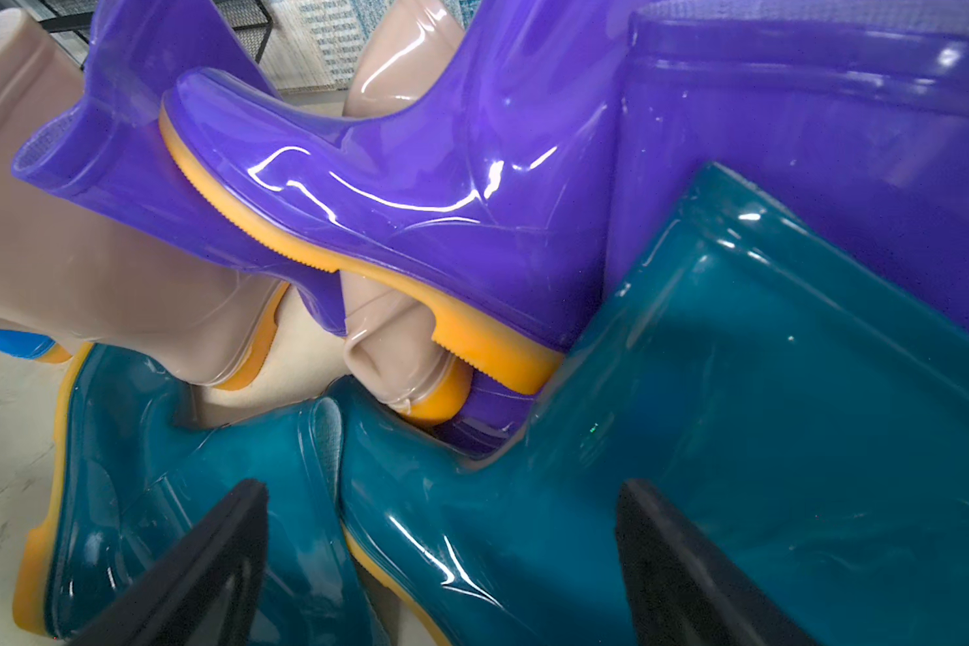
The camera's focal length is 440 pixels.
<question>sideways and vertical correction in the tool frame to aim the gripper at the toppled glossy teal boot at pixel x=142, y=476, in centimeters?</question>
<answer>left: 24.0 centimeters / down: 21.2 centimeters</answer>
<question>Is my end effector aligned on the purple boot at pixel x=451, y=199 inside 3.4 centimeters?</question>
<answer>yes</answer>
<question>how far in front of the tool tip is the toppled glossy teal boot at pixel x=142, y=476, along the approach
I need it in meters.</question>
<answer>0.176 meters</answer>
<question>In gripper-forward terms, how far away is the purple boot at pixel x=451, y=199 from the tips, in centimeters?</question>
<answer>12.3 centimeters</answer>
